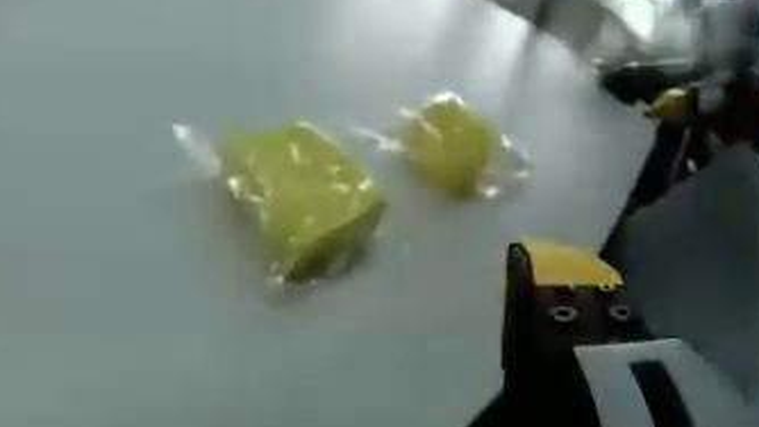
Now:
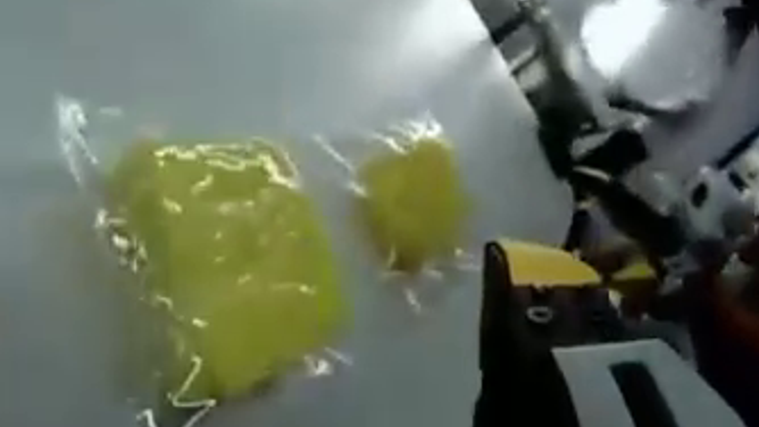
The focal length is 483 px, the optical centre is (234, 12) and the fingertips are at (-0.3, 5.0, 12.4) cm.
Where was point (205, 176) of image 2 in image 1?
[273, 140]
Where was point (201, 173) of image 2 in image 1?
[270, 139]
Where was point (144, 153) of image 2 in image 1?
[236, 136]
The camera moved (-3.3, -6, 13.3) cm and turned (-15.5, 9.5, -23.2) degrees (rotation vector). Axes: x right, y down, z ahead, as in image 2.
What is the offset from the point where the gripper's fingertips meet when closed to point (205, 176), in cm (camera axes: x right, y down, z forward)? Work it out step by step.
Match in image 1: (273, 140)
Lens distortion: small
Without the rotation = (273, 140) rotated by (15.5, -9.5, 23.2) degrees = (168, -1)
Shift in y = -1 − 176 = -177 px
Pixels from centre = -1 − 12 = -13 px
Depth = (focal length × move down − pixels from centre × move ahead) ÷ shift = (483 × (-6) − (-13) × 13.3) ÷ (-177) = (-2898 − (-172.9)) ÷ (-177) = -2725.1 ÷ (-177) = 15.4 cm
Right of the camera ≈ -0.9 cm
Down from the camera ≈ 5.4 cm
Offset = (right, down, depth) − fingertips = (-0.9, 5.4, 15.4) − (-0.3, 5.0, 12.4) = (-0.6, 0.4, 3.0) cm
Between the fingers? no
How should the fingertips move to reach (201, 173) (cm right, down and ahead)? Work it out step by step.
Match in image 1: (270, 139)
Lens distortion: small
Without the rotation = (270, 139) rotated by (15.5, -9.5, 23.2) degrees = (166, -3)
Shift in y = -3 − 173 = -176 px
Pixels from centre = -3 − 12 = -15 px
Depth = (focal length × move down − pixels from centre × move ahead) ÷ shift = (483 × (-6) − (-15) × 13.3) ÷ (-176) = (-2898 − (-199.5)) ÷ (-176) = -2698.5 ÷ (-176) = 15.3 cm
Right of the camera ≈ -1.1 cm
Down from the camera ≈ 5.3 cm
Offset = (right, down, depth) − fingertips = (-1.1, 5.3, 15.3) − (-0.3, 5.0, 12.4) = (-0.8, 0.3, 2.9) cm
Between the fingers? no
